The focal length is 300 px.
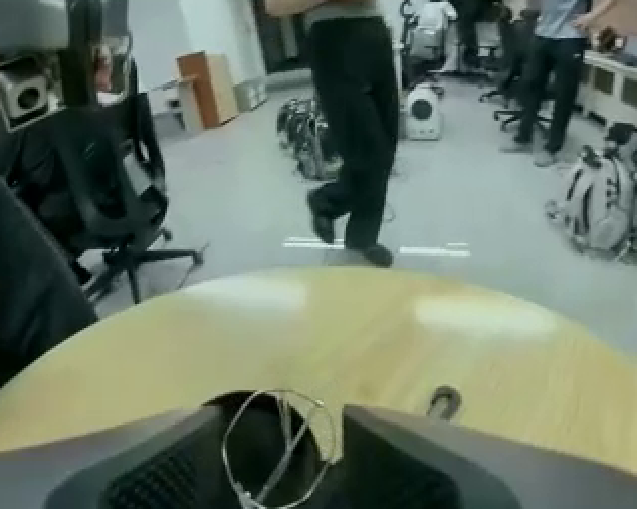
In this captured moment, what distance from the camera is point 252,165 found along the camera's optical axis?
7.836 feet

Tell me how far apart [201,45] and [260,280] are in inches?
171.21

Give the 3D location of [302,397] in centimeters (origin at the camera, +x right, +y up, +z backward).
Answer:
(-0.8, -8.4, -16.9)

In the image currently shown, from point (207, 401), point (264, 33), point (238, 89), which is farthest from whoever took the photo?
point (264, 33)

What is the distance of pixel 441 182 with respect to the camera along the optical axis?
6.149ft

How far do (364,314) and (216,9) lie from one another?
5.063 meters

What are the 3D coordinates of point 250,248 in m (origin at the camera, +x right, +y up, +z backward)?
(-0.353, 0.032, -1.541)

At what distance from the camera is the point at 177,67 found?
319.8cm

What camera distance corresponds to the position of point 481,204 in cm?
164.2

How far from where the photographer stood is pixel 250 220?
1.746 m

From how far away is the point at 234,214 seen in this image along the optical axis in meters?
1.824

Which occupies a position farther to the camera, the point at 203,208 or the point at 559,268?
the point at 203,208

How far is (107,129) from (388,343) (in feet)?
3.850

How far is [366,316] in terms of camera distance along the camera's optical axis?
0.218 meters

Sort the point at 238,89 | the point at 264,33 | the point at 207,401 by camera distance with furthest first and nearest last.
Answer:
the point at 264,33 > the point at 238,89 > the point at 207,401

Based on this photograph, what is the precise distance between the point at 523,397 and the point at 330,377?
0.119 metres

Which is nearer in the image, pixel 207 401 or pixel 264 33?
pixel 207 401

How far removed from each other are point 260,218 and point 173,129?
2990mm

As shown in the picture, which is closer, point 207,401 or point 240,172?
point 207,401

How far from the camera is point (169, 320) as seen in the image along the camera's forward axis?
0.224 m

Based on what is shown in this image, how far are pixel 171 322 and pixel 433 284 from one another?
0.695 ft

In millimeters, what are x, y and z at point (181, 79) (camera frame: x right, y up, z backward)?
(-1634, 2187, -3212)

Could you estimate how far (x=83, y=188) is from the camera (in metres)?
0.889
